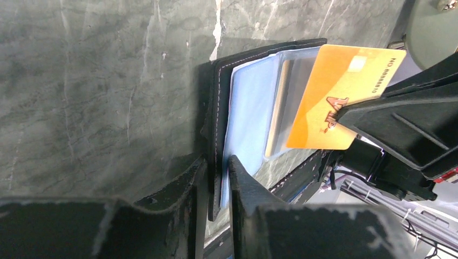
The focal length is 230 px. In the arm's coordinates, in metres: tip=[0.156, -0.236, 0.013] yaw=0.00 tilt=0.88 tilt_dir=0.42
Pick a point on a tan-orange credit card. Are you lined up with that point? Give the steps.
Tan-orange credit card: pixel (354, 70)
Spot straight below the gripper: (218, 158)
Error right in the image ~ 0.077 m
Error up in the image ~ 0.050 m
Image right, in the arm's axes = (cos(yaw), sin(yaw)) = (cos(0.00), sin(0.00)) = (1.000, 0.000)
Image up, in the arm's axes = (-sin(yaw), cos(yaw)) = (0.000, 1.000)
Move = error right * image right + error up * image up = 0.077 * (1.000, 0.000) + 0.050 * (0.000, 1.000) = (0.077, 0.050) m
Goal = tip + move = (0.156, -0.236) + (0.077, 0.050) = (0.233, -0.186) m
Length of the move = sqrt(0.077**2 + 0.050**2) = 0.092 m
Lined up (within 0.02 m)? 0.092 >= 0.02, so no
